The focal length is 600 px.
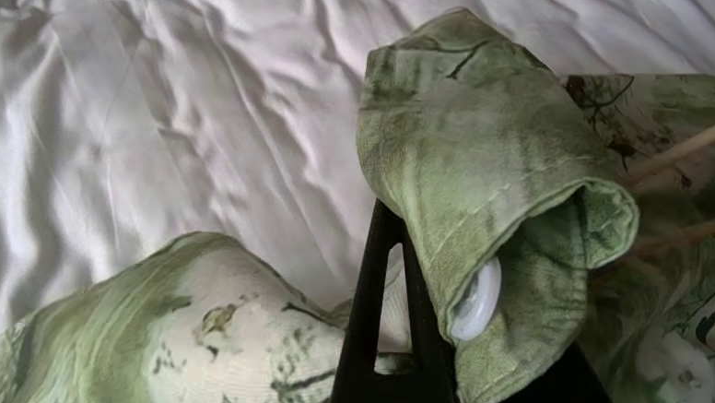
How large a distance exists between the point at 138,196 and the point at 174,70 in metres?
0.10

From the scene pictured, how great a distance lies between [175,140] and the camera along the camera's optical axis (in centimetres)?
39.9

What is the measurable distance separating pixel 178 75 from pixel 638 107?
33.3 centimetres

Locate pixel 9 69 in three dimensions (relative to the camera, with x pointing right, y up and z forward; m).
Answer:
(-0.230, 0.087, 0.402)

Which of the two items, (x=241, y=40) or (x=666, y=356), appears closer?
(x=666, y=356)

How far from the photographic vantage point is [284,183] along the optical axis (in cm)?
39.5

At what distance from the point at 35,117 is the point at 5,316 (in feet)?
0.43

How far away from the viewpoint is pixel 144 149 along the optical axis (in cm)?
39.3

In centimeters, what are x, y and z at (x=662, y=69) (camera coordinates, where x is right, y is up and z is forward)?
(24.2, 10.5, 46.8)

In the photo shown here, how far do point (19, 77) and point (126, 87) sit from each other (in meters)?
0.07

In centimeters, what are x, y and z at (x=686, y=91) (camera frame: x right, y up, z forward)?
(25.2, 8.4, 45.1)

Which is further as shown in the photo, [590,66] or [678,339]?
[590,66]

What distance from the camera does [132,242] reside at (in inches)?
14.45

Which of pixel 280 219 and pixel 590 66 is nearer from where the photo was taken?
pixel 280 219

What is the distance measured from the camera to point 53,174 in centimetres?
37.8

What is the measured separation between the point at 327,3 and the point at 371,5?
0.03 m

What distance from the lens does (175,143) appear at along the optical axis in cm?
39.8

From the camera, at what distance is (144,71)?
0.42m

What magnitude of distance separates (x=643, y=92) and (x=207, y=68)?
0.32 m

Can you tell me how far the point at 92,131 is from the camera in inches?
15.49

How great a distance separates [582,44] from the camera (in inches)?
18.64
